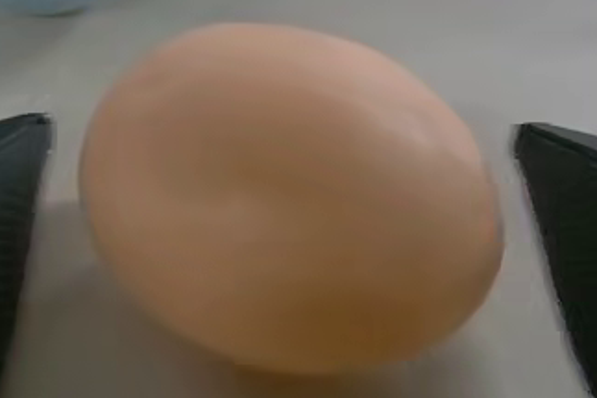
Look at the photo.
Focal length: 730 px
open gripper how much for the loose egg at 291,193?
5.1 centimeters wide.
